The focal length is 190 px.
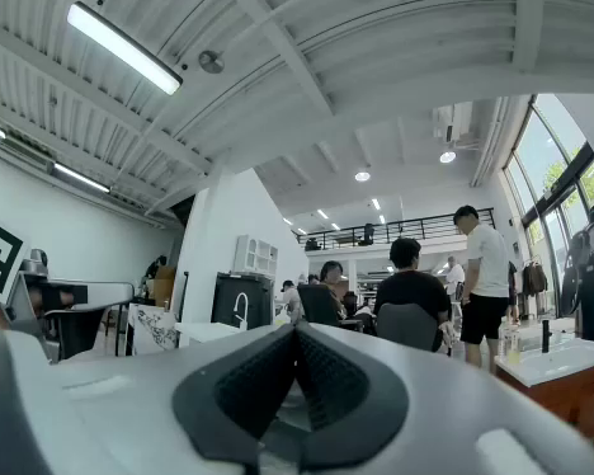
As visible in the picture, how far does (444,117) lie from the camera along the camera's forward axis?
3.574 meters

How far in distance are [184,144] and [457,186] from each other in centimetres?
751.9

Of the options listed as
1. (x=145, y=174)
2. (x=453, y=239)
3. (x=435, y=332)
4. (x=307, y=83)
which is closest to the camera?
(x=435, y=332)

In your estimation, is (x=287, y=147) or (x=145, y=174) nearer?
(x=287, y=147)

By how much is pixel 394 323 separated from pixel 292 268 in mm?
3817

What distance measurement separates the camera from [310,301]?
1.849m

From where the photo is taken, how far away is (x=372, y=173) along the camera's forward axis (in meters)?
6.301

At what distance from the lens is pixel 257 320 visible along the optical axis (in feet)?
6.165

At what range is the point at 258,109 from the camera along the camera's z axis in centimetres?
168.6

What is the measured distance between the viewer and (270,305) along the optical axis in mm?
2170

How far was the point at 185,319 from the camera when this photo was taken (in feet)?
5.782

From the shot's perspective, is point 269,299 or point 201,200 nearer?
point 269,299

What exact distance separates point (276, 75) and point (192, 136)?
1332mm

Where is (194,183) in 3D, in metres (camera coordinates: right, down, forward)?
(-1.559, -0.813, 2.642)

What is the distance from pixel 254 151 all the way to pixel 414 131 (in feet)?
15.988

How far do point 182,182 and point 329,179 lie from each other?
5.393 meters

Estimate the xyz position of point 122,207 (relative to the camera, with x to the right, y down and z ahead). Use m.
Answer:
(-4.075, -0.655, 3.508)

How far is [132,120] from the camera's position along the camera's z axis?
60.86 inches

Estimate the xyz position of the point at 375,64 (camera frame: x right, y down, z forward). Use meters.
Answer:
(0.638, -1.397, 1.148)

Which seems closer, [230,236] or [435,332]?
[435,332]

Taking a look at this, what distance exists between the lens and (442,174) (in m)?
5.222

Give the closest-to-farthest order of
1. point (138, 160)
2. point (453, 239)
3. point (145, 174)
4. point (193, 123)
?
point (193, 123) < point (138, 160) < point (145, 174) < point (453, 239)

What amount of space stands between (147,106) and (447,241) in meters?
7.590
